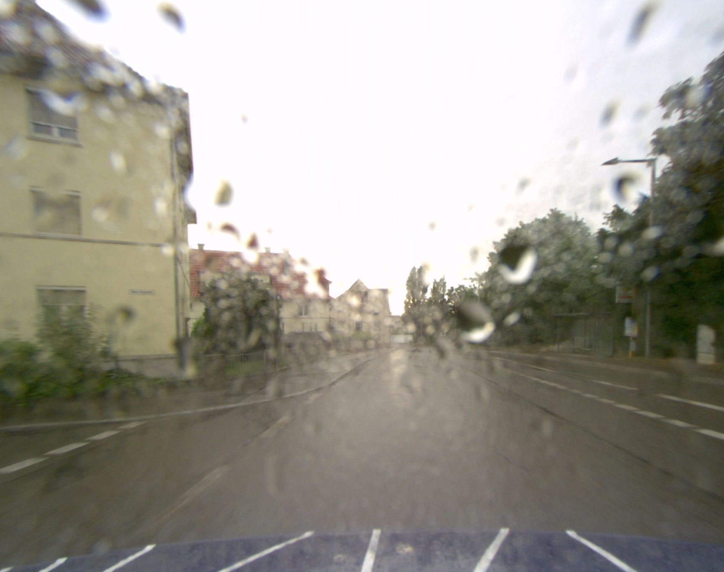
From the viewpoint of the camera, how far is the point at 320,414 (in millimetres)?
7904

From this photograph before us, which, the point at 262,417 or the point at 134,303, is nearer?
the point at 262,417

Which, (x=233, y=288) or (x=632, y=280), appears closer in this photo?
(x=632, y=280)

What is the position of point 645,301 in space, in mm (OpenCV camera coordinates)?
(11911, 659, 15384)

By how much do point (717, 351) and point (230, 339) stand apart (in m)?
19.1

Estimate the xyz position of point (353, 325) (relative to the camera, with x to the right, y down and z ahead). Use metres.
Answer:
(-1.34, 7.33, 68.31)

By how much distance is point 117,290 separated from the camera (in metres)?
12.0

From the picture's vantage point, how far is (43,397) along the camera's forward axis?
8592mm

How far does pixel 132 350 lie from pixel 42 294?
2.76m

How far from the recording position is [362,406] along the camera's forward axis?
28.2ft

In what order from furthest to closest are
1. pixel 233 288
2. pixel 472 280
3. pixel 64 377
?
pixel 472 280 → pixel 233 288 → pixel 64 377

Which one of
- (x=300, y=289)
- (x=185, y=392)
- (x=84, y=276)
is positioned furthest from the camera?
(x=300, y=289)

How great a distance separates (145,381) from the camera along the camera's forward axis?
10.2 m

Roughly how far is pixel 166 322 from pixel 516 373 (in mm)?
12882

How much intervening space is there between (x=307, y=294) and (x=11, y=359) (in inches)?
1212

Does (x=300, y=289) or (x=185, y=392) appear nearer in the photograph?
(x=185, y=392)

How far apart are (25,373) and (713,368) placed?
18942 mm

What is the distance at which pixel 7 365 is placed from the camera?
8.30 meters

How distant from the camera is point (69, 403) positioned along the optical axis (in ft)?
29.2

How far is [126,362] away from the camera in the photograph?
11832mm

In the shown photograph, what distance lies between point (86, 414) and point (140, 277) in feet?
17.6

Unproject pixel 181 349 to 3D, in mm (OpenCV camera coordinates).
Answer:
(-7273, 2622, 15389)

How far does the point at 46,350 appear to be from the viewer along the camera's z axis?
9.53 meters
